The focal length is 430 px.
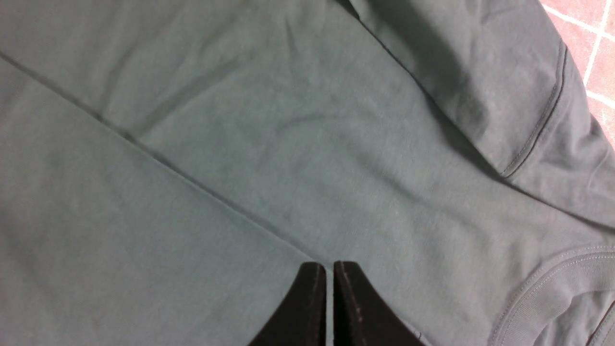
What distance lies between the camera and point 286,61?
246 millimetres

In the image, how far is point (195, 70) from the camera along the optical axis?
0.236 meters

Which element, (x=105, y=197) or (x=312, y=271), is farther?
(x=105, y=197)

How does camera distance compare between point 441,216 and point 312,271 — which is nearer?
point 312,271

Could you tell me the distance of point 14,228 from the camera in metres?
0.218

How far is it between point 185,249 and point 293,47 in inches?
4.98

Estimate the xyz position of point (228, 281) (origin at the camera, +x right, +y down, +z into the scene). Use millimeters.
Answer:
(-48, 55, 238)

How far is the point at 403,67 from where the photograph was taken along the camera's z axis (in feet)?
0.853

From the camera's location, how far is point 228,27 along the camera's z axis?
240 millimetres

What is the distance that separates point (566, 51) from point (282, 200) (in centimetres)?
18.5

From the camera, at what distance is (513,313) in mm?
271

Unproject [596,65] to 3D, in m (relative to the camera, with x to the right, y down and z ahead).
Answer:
(0.183, -0.076, 0.287)

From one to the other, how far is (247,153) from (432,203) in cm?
11.3

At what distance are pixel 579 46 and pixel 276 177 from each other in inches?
8.46

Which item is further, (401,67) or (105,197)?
(401,67)

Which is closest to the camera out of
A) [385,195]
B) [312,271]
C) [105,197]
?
[312,271]

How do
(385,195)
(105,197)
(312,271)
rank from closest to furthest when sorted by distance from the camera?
(312,271), (105,197), (385,195)

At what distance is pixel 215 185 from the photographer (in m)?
0.238

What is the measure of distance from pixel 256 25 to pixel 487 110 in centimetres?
13.8

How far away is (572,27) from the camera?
28.4cm

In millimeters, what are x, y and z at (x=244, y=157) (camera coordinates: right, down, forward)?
(-40, -13, 241)

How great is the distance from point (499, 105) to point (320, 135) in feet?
0.340

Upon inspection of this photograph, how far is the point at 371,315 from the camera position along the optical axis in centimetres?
8.6
